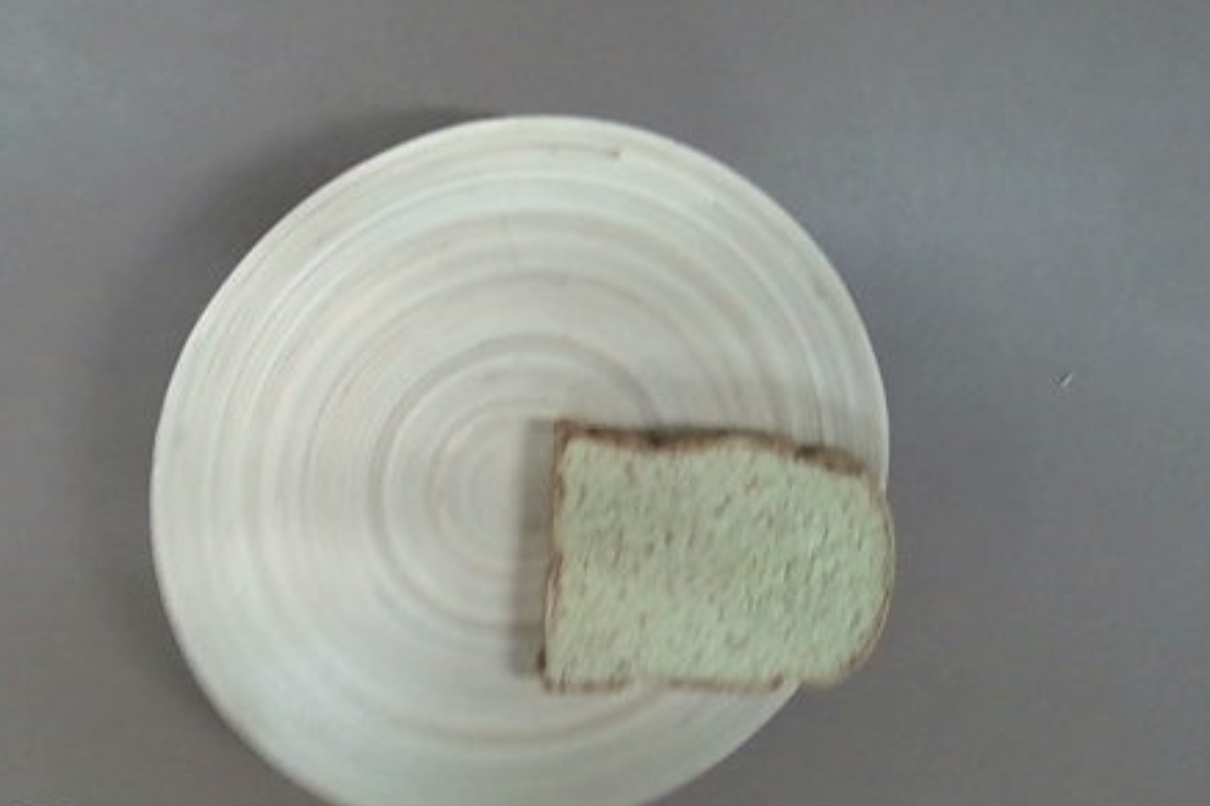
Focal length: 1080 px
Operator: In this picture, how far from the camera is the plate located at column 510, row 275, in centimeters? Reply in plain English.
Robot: The plate located at column 510, row 275 is at a depth of 42.4cm.
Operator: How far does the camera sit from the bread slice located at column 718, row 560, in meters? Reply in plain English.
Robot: The bread slice located at column 718, row 560 has a depth from the camera of 0.451m.
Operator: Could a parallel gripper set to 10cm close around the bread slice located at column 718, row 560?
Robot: no
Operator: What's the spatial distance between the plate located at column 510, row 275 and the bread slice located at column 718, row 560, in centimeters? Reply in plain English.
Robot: The real-world distance between the plate located at column 510, row 275 and the bread slice located at column 718, row 560 is approximately 14.7cm.
